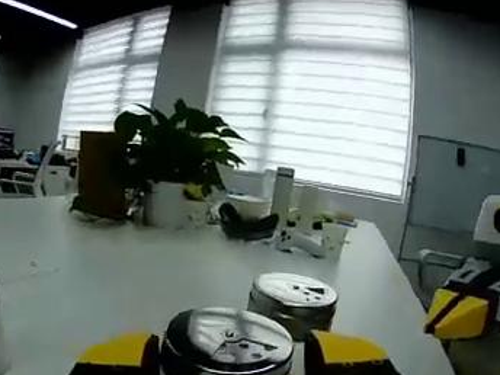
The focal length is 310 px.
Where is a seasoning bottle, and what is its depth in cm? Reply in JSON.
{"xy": [227, 358], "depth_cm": 9.7}
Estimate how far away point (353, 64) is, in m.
2.115
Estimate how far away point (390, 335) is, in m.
0.349
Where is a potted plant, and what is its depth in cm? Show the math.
Pixel: (175, 150)
Edges: (127, 173), (231, 150)
Apparent size = sqrt((231 - 127)^2 + (173 - 150)^2) = 107 px
True size ≈ 29.8 cm
Distance from the camera = focal length * true size / apparent size = 310 * 29.8 / 107 = 86.3 cm
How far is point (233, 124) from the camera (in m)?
2.548
